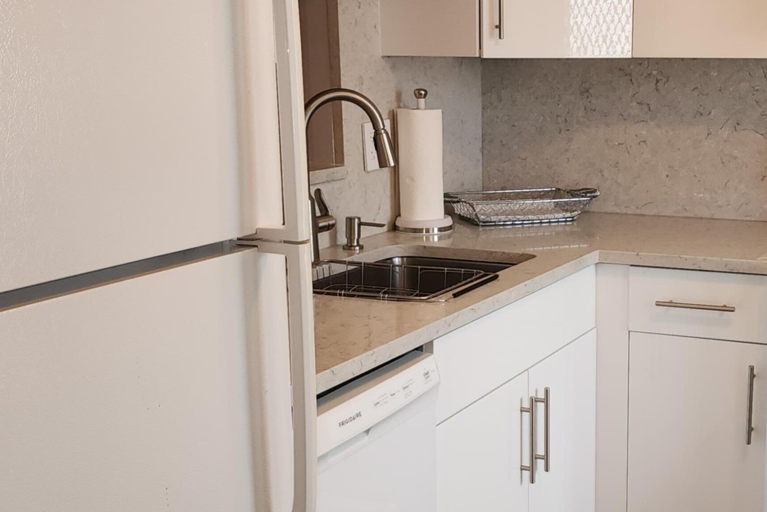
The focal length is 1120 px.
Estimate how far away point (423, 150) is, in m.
2.789
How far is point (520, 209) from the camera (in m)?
2.930
